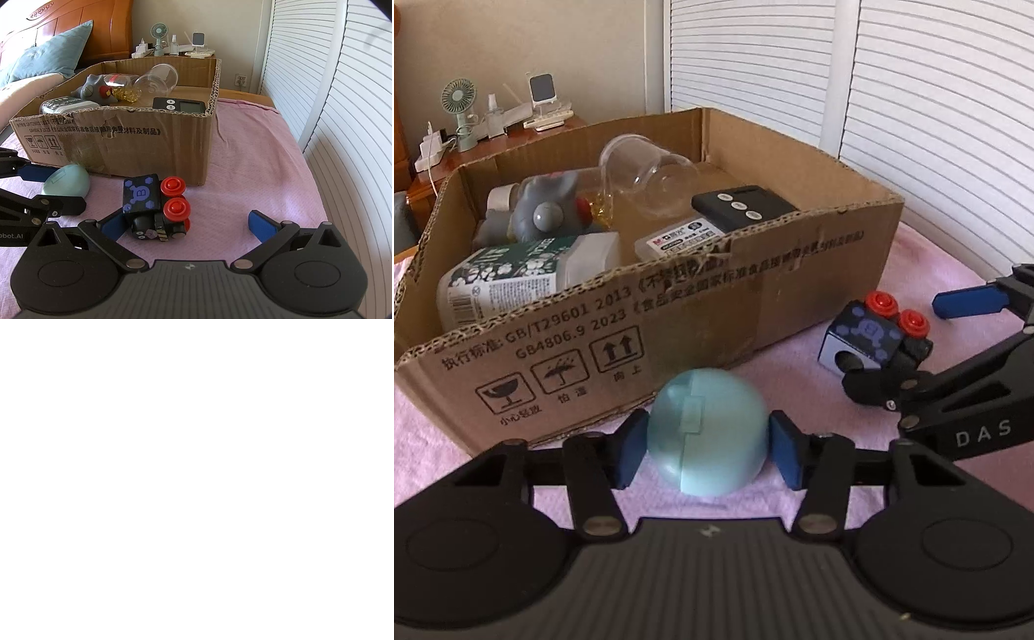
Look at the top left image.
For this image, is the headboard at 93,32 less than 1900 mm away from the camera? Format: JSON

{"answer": true}

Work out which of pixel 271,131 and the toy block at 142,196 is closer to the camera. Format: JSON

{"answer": "toy block at 142,196"}

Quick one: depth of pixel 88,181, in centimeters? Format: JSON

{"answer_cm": 15.9}

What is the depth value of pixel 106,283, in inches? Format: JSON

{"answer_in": 1.7}

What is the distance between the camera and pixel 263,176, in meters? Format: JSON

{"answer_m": 0.186}

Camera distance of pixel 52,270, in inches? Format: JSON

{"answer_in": 1.6}

